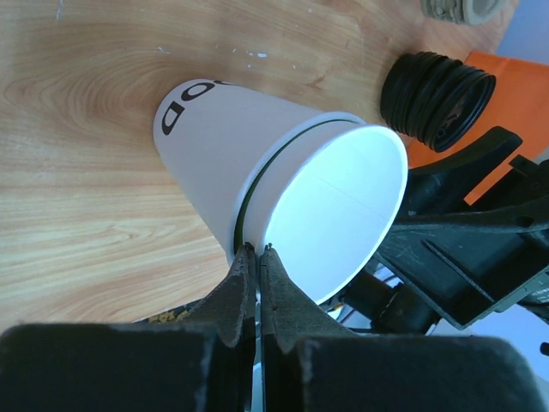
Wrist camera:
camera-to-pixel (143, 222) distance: 24.6 centimetres
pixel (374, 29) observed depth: 34.8 centimetres
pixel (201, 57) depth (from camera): 22.3 centimetres
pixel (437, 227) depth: 18.8 centimetres
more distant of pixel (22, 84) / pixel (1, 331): pixel (1, 331)
